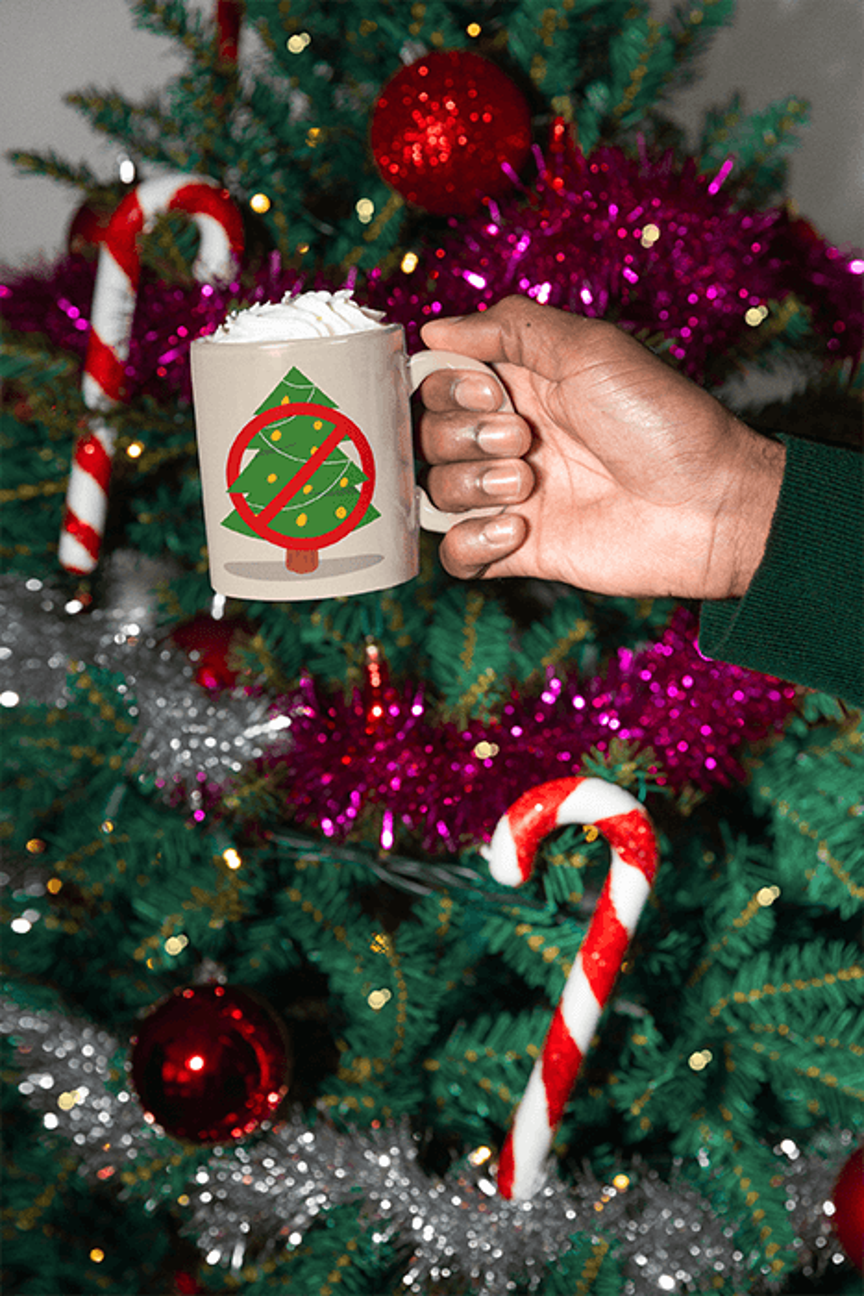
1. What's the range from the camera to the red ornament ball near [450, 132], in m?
0.568 metres
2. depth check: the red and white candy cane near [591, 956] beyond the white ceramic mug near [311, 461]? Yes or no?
Yes
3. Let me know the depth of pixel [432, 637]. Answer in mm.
647 millimetres
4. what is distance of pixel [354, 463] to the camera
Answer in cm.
48.1 centimetres
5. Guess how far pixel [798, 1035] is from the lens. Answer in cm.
61.5 centimetres
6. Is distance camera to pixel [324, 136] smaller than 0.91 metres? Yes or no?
Yes
